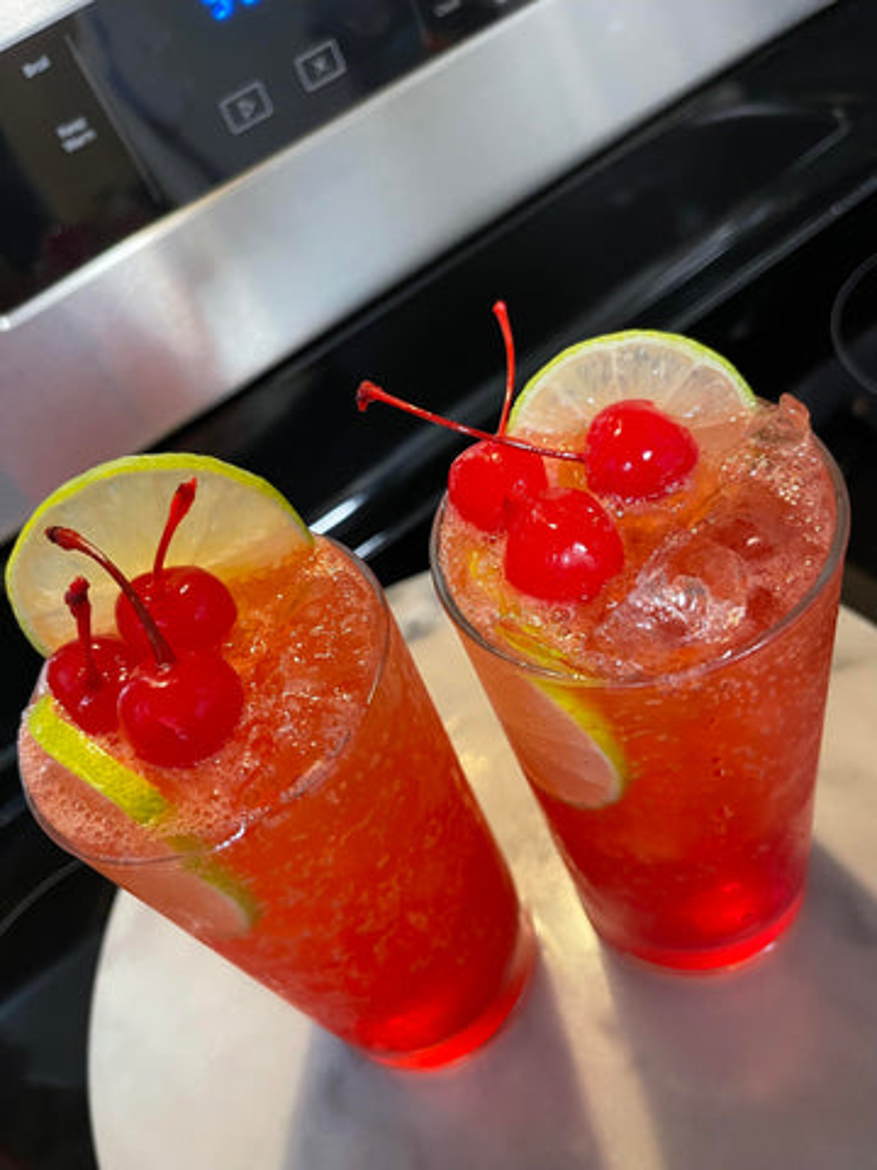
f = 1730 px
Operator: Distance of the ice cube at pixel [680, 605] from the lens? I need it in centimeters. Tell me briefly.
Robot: That's 35.4 centimetres.
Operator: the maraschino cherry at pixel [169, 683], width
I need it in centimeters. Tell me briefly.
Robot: I'd say 2.3 centimetres.
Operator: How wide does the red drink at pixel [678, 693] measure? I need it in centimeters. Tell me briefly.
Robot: About 7.5 centimetres.
